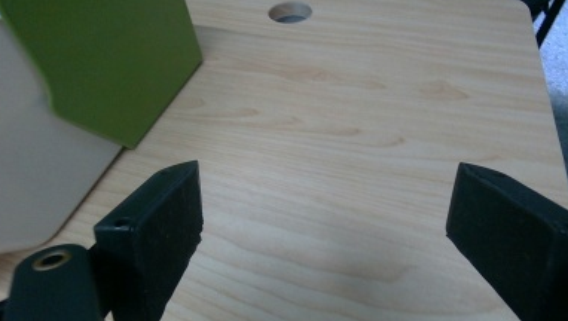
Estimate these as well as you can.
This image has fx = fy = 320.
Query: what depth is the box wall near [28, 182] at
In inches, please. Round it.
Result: approximately 7 inches
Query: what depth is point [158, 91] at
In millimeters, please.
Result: approximately 265 millimeters
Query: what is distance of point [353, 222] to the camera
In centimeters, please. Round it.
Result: approximately 20 centimeters
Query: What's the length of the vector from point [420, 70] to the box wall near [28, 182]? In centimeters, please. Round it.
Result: approximately 30 centimeters
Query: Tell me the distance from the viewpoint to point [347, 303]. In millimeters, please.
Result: approximately 171 millimeters
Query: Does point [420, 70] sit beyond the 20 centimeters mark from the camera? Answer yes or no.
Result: yes
